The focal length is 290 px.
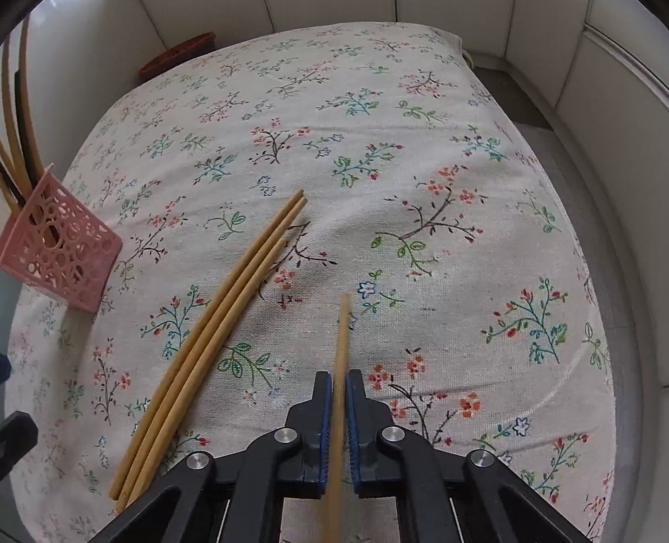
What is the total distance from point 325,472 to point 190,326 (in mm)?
119

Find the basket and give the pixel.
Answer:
(55,249)

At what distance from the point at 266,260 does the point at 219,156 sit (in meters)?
0.122

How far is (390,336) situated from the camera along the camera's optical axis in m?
0.126

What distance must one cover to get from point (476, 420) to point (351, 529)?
0.249ft

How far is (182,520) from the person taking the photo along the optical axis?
3.8 cm

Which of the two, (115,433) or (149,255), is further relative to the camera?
(149,255)

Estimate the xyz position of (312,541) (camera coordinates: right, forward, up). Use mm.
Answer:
(-11, 87, -122)

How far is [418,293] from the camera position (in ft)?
0.437

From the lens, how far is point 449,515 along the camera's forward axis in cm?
4.1

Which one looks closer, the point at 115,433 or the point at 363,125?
the point at 115,433

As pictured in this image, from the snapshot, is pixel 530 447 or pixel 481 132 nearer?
pixel 530 447

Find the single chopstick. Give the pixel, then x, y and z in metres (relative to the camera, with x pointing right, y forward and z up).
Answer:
[343,324], at (0.004, 0.132, -0.024)

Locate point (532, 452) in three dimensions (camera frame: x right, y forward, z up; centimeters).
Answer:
(9.3, 8.9, -8.1)

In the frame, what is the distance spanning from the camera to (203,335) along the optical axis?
0.134m

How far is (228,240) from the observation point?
0.550 feet

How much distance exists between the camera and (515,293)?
0.410 ft

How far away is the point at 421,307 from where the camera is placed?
0.130 metres

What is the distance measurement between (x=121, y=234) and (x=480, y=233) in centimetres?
26.8
